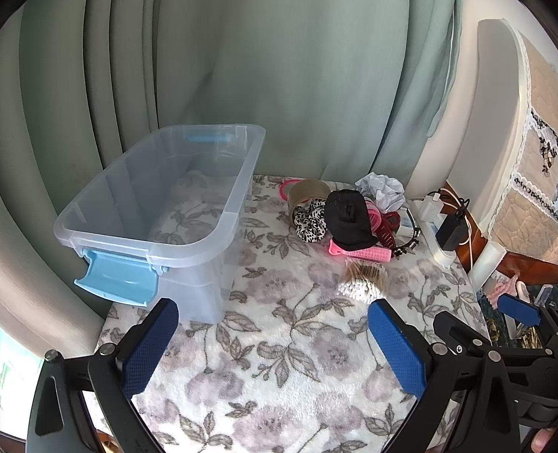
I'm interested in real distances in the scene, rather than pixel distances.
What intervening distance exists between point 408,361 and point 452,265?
0.432 metres

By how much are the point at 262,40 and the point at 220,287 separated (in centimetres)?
39.6

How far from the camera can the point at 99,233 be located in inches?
8.54

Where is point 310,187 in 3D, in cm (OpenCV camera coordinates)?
(5.1, -6.3, 36.6)

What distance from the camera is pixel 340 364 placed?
0.764 ft

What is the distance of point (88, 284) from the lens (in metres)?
0.138

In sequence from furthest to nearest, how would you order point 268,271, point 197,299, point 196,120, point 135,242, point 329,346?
point 196,120
point 268,271
point 329,346
point 197,299
point 135,242

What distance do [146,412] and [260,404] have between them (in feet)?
0.441

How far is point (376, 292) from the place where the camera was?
284 mm

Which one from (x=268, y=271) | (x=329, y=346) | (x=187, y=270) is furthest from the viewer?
(x=268, y=271)

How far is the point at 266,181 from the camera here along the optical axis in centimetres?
50.7

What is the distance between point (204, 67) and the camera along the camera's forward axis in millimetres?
344

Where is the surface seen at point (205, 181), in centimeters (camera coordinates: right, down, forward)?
(-16.6, -10.3, 49.4)

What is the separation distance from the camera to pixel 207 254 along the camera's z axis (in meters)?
0.149

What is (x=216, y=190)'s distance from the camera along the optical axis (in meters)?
0.473

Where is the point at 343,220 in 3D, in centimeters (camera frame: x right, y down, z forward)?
(9.0, -0.9, 31.3)

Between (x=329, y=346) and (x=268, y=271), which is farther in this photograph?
(x=268, y=271)

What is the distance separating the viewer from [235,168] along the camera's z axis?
1.312 ft

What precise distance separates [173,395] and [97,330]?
0.142m

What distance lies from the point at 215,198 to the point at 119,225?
0.715ft

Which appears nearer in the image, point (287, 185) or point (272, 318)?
point (272, 318)

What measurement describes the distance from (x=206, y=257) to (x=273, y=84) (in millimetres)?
361

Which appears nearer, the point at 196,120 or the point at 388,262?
the point at 388,262
